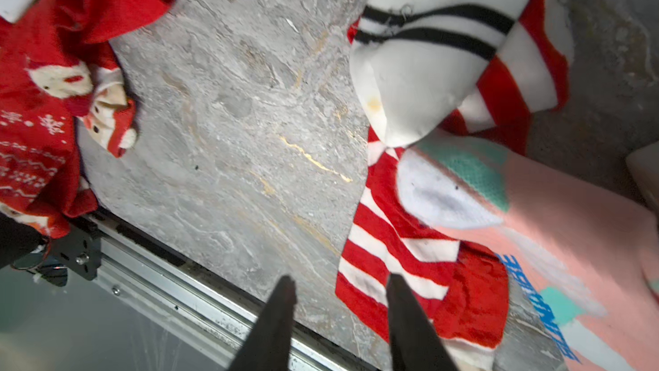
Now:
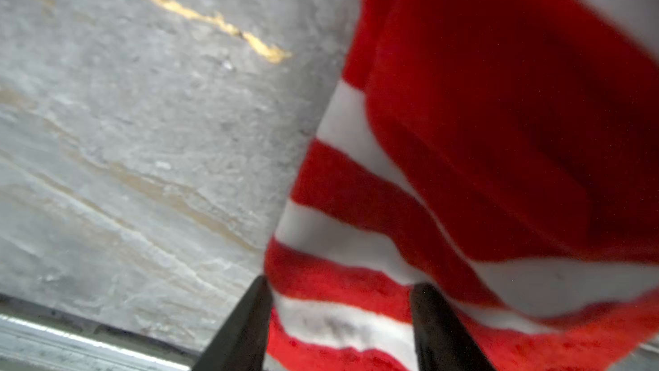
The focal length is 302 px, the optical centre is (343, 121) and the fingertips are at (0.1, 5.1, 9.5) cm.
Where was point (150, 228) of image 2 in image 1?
[300, 242]
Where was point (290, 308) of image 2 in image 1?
[351, 270]
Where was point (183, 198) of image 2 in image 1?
[315, 228]
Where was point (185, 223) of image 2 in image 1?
[314, 239]
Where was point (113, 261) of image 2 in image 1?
[281, 260]
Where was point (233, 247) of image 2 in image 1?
[330, 252]
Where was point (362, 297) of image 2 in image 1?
[376, 273]
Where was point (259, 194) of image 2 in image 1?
[341, 226]
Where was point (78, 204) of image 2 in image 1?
[277, 230]
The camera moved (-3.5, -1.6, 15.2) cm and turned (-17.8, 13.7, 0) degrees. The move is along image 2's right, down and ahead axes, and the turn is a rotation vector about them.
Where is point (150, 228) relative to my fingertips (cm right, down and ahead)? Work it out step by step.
Same point in image 1: (300, 242)
Lens distortion: small, but non-square pixels can throw off triangulation
Depth by eye ≈ 9.1 cm
Right of the camera ≈ -5.9 cm
Down from the camera ≈ 3.0 cm
From the fingertips = (right, down, depth) - fingertips = (-5.9, 3.0, 9.1) - (0.1, 5.1, 9.5) = (-6.0, -2.1, -0.4) cm
Is that point where the fingertips would close? no
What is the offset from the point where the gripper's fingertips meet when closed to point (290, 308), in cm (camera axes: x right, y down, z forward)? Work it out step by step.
Same point in image 1: (351, 270)
Lens distortion: small
Without the rotation = (351, 270) rotated by (17.8, -13.7, 0) degrees = (280, 167)
Disparity in y = 167 - 308 = -141 px
Pixels from centre = 167 - 121 = 46 px
Depth = (focal length × move down - pixels from centre × move ahead) / disparity = (302 × (-1.6) - 46 × 15.2) / (-141) = (-483.2 - 699.2) / (-141) = -1182.4 / (-141) = 8.4 cm
Right of the camera ≈ -1.5 cm
Down from the camera ≈ 4.9 cm
From the fingertips = (right, down, depth) - fingertips = (-1.5, 4.9, 8.4) - (0.1, 5.1, 9.5) = (-1.6, -0.2, -1.1) cm
Is that point where the fingertips would close? yes
